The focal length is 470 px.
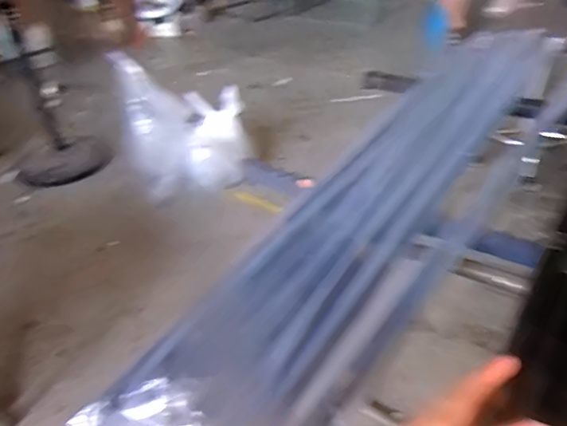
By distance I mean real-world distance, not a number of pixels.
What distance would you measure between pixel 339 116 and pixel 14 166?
123.7 cm

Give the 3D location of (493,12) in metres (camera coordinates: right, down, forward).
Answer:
(0.927, -0.884, 2.062)

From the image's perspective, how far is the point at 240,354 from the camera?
0.49 meters

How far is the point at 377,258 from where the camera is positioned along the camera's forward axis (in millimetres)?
566

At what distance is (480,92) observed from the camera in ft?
3.03

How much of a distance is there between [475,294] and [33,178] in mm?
1578

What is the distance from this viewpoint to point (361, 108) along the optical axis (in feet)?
5.87

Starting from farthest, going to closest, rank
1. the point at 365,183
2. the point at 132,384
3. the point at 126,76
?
the point at 126,76
the point at 365,183
the point at 132,384

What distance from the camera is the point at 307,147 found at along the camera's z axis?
182.4cm

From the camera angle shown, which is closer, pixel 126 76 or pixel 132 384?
pixel 132 384

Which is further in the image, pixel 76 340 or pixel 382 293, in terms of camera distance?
pixel 76 340

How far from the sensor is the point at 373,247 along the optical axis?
1.899 feet

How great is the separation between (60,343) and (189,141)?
2.327 ft

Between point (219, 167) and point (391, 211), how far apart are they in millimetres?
1051

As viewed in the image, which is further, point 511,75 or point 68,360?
point 68,360

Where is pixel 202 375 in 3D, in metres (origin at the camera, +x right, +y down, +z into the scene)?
(-0.080, 0.162, 0.469)

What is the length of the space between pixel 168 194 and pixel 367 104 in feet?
2.66

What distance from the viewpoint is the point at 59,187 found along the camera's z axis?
1759 mm

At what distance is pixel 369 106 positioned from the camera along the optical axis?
1782 millimetres

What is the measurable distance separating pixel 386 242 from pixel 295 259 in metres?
0.12

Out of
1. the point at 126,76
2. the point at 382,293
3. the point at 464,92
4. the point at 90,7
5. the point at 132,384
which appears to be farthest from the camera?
the point at 90,7

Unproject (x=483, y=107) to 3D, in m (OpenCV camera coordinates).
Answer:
(0.374, -0.197, 0.871)

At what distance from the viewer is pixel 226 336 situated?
49.6 centimetres
